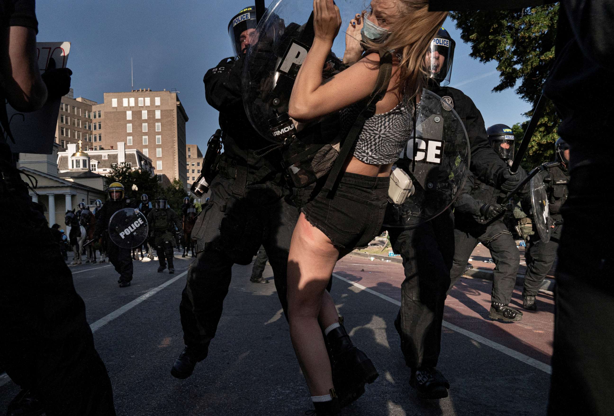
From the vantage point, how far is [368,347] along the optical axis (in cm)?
349

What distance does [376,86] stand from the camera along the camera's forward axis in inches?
63.9

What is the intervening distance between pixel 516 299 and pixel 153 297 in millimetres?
5132

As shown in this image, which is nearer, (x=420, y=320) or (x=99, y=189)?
(x=420, y=320)

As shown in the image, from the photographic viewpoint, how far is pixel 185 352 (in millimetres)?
2666

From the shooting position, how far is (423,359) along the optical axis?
8.02 ft

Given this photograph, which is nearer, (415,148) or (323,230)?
(323,230)

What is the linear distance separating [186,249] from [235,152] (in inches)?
816

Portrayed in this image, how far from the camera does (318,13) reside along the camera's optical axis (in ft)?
5.29

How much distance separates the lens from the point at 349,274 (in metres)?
10.2

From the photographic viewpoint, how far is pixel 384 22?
1.64 meters

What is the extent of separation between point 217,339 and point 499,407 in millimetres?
2264

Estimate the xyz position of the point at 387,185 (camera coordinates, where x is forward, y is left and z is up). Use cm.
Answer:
(193, -33, 9)

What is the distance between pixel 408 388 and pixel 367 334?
52.2 inches

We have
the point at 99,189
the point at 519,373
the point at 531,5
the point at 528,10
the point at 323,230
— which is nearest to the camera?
the point at 531,5

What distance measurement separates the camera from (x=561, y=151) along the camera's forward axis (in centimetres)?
514

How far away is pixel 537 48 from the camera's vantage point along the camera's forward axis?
39.1 feet

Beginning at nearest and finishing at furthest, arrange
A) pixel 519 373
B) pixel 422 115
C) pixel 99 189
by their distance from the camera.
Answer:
pixel 422 115 → pixel 519 373 → pixel 99 189

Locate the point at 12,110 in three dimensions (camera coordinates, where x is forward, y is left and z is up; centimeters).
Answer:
(191, 121, 40)

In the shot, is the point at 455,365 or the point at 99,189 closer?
the point at 455,365

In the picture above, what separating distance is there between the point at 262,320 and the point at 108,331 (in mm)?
1414

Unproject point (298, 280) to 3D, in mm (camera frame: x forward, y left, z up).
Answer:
(1900, 34, -299)

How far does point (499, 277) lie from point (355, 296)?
2076 millimetres
